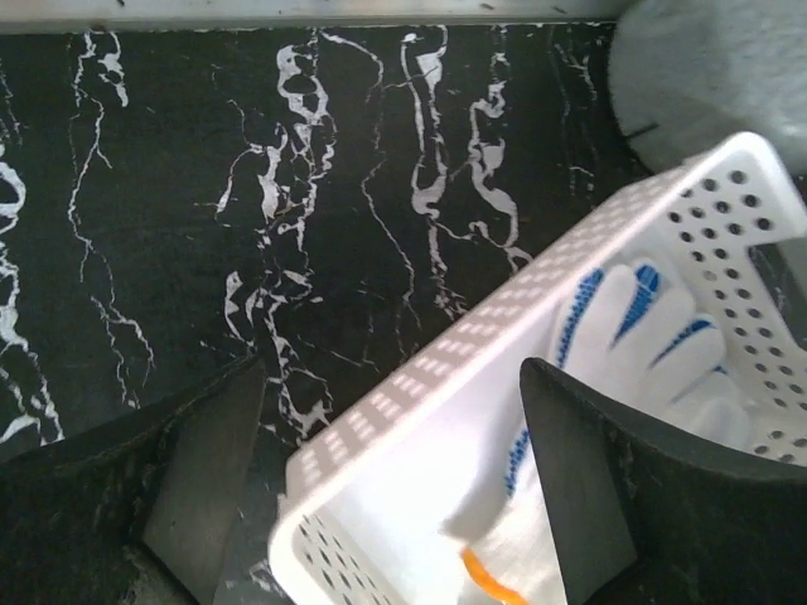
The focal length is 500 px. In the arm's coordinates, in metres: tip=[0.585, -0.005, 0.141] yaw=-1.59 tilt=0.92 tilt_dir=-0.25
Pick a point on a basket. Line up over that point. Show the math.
Basket: pixel (416, 453)
Spot straight below the gripper: (328, 345)
Gap right in the picture ≈ 0.050 m
Gap up in the picture ≈ -0.063 m
Picture right, in the arm's axes = (cos(yaw), sin(yaw)) = (cos(-1.59), sin(-1.59)) = (-0.019, -1.000)
Picture up, in the arm's axes = (-sin(yaw), cos(yaw)) = (1.000, -0.019)
Move = gap right * picture right + gap up * picture up = 0.050 * (-0.019, -1.000) + (-0.063) * (1.000, -0.019) = (-0.064, -0.049) m
New position = tip + move = (0.585, -0.005) + (-0.064, -0.049) = (0.521, -0.054) m
Length of the move = sqrt((-0.064)^2 + (-0.049)^2) = 0.081 m
Lined up before moving (within 0.02 m)? 0.081 >= 0.02, so no
